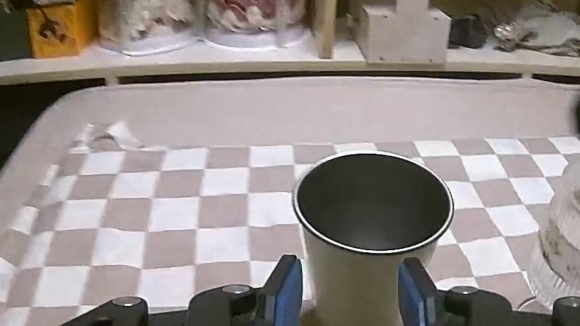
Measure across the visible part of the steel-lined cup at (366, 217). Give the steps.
Real size ≈ 10.7 cm
Edges: (319, 319), (396, 155)
Size in the image = √((396 − 319)² + (319 − 155)²) = 181 px
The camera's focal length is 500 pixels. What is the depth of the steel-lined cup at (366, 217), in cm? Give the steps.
Distance = focal length × real size / size in the image = 500 × 10.7 / 181 = 29.6 cm
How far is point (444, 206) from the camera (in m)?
0.262
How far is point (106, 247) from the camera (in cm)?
33.7
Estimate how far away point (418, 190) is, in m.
0.283
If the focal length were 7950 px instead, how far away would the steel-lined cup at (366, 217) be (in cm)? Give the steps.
Distance = focal length × real size / size in the image = 7950 × 10.7 / 181 = 470.0 cm
